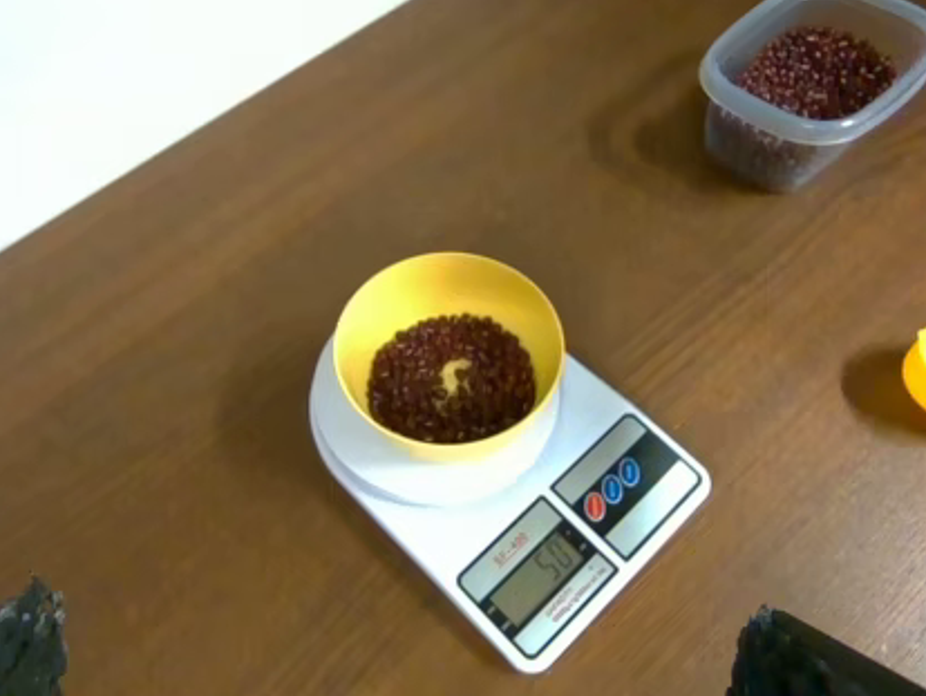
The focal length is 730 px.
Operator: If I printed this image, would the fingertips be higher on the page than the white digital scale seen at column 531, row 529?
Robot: No
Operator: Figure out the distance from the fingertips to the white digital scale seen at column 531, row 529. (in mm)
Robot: 305 mm
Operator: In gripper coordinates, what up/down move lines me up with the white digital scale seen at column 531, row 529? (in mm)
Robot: Down 168 mm
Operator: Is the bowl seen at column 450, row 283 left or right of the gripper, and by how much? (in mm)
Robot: Right 22 mm
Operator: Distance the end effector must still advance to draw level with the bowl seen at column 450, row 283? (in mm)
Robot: 330 mm
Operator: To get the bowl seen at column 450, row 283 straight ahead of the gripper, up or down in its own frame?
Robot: Down
